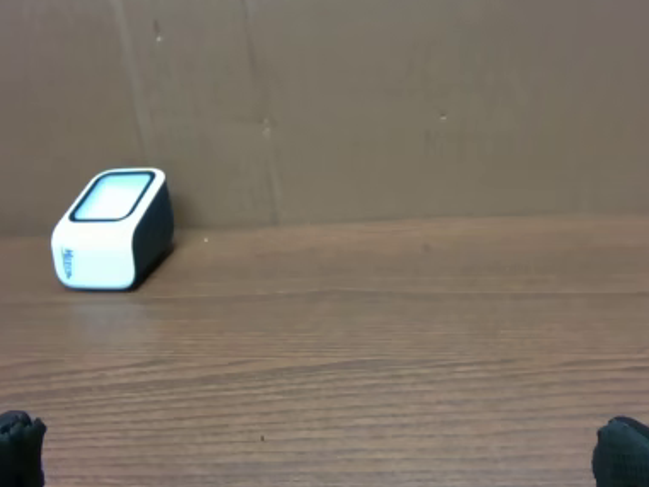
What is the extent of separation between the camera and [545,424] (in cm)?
33.4

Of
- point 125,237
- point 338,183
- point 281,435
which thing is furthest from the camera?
point 338,183

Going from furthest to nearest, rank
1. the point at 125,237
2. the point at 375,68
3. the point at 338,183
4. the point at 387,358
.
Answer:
the point at 338,183
the point at 375,68
the point at 125,237
the point at 387,358

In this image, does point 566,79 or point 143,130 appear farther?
point 143,130

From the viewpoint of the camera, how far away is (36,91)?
2.083 ft

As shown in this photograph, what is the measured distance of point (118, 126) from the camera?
63.8 cm

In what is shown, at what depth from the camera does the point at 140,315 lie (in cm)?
50.5

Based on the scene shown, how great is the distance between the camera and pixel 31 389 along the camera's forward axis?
16.60 inches

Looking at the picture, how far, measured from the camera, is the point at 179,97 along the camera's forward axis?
0.614m

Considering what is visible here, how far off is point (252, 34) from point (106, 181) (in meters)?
0.221

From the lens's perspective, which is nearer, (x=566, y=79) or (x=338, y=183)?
(x=566, y=79)

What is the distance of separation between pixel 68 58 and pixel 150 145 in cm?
12.7

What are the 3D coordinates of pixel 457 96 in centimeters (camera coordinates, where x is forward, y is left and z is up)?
(57.2, -13.9, 15.4)

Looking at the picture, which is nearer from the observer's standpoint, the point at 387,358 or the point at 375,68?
the point at 387,358

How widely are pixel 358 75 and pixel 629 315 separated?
1.127 ft

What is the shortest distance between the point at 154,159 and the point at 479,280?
1.295ft

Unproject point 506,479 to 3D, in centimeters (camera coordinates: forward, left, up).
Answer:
(30.2, -10.0, -13.0)

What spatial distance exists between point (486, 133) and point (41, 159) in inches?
20.57

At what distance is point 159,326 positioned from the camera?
0.486 m

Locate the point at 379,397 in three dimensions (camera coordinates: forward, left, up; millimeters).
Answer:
(372, -37, -104)

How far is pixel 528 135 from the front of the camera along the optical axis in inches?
22.80

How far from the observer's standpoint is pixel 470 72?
561 mm

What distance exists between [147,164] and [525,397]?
49.0cm
